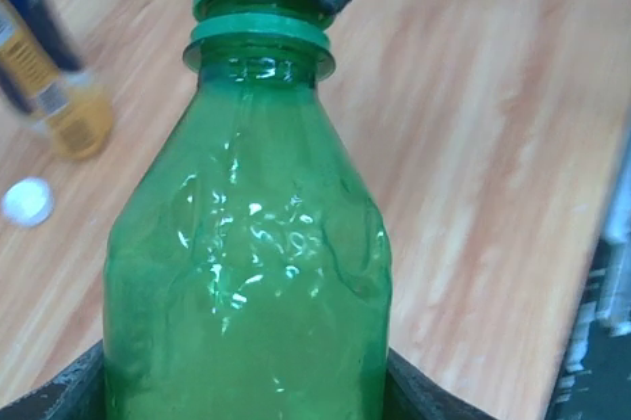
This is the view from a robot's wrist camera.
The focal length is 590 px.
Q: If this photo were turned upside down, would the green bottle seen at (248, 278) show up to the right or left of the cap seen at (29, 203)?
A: left
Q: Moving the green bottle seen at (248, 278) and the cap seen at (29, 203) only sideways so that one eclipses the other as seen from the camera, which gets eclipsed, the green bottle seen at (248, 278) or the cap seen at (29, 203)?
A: the cap
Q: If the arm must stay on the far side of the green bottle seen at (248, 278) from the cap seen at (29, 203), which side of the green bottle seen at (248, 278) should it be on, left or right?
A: right
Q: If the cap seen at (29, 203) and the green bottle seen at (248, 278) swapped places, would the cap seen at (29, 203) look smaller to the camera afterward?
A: no
